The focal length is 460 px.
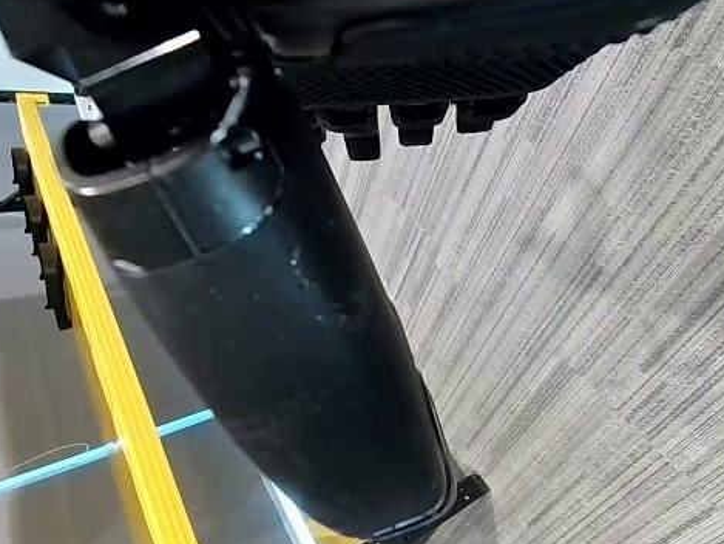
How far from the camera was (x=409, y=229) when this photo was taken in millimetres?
1014

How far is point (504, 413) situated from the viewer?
2.909 feet

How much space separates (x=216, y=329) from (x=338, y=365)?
0.019m

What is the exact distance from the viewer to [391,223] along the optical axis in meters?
1.057

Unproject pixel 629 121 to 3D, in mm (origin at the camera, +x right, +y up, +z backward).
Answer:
(365, 206, -636)

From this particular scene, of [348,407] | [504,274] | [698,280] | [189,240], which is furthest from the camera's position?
[504,274]

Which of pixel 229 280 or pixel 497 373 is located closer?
pixel 229 280

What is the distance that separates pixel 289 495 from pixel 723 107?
68.8 cm

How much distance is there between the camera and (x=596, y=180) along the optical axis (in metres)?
0.683

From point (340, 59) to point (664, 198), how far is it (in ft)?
2.279

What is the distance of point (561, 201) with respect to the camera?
0.728 meters

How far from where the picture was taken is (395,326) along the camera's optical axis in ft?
0.268

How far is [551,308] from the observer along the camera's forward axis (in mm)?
774

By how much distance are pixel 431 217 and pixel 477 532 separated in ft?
2.226

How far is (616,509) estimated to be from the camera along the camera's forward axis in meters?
0.748

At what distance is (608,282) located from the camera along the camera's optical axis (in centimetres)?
69.4

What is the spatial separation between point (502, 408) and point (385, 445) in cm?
87.4

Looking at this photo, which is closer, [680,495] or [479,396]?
[680,495]

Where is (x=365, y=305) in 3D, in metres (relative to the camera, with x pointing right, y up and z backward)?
(0.000, -0.005, -0.073)

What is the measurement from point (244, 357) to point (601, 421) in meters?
0.812

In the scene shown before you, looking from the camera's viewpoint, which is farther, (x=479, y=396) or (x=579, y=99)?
(x=479, y=396)

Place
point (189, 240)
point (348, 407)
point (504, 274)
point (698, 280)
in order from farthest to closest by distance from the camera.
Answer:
point (504, 274)
point (698, 280)
point (348, 407)
point (189, 240)

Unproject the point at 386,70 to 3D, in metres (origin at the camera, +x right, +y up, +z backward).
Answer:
(0.003, 0.027, -0.064)
